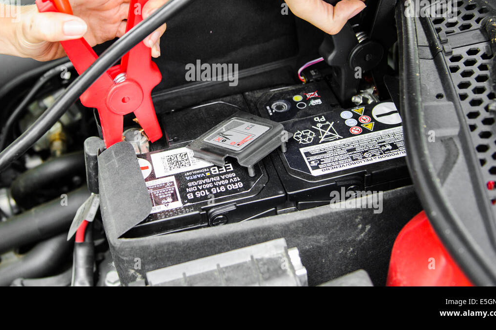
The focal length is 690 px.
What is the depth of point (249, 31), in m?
0.705
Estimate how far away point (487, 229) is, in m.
0.467
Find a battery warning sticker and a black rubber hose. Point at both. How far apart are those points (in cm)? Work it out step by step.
Battery warning sticker: pixel (343, 139), depth: about 62.9 cm
Black rubber hose: pixel (14, 232), depth: about 76.7 cm
Difference across the image: about 35.7 cm
Depth difference = 76.7 - 62.9 = 13.8 cm
Total distance = sqrt(difference across the image^2 + depth difference^2) = sqrt(35.7^2 + 13.8^2) = 38.3 cm
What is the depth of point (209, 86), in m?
0.716
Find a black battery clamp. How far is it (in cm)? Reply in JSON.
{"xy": [367, 24], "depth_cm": 66.4}
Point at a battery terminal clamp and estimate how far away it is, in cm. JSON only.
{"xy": [120, 76], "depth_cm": 62.2}
